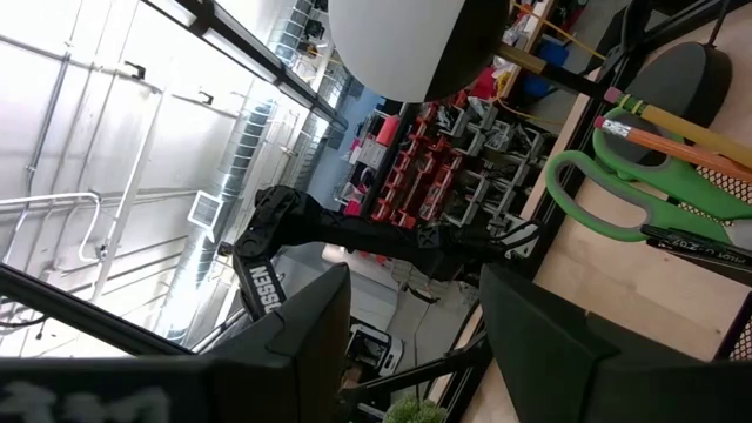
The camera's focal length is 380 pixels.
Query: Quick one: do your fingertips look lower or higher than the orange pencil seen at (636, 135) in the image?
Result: lower
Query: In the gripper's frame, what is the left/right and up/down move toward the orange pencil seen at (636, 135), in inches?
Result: right by 5.1 in, then up by 0.9 in
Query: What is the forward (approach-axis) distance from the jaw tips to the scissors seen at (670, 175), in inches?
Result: 3.9 in
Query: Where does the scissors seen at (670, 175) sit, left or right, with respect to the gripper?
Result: right
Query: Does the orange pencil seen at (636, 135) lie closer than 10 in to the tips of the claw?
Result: yes
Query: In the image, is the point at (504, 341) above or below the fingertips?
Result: below
